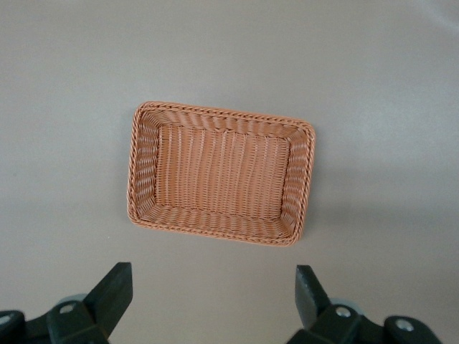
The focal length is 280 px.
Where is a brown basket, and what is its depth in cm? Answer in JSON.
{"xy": [216, 172], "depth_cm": 58.4}
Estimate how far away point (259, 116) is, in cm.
51.7
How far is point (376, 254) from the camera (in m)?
0.591
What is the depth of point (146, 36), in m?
0.561
